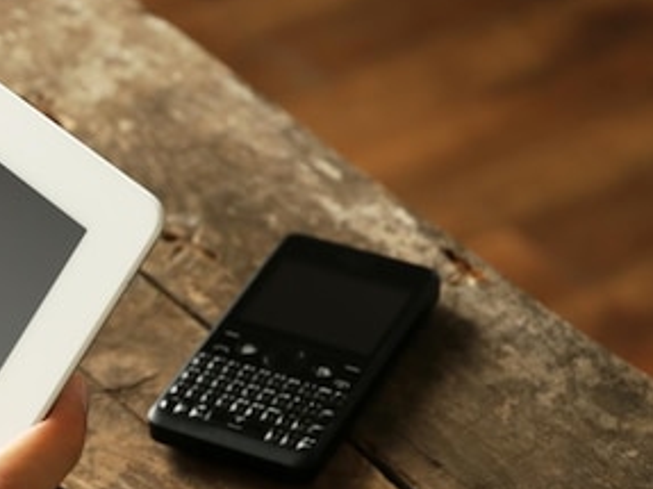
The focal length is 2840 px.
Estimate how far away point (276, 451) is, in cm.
100.6
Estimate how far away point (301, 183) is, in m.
1.141
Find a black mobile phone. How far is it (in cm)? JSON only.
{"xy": [294, 355], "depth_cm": 104.2}
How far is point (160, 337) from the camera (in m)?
1.079
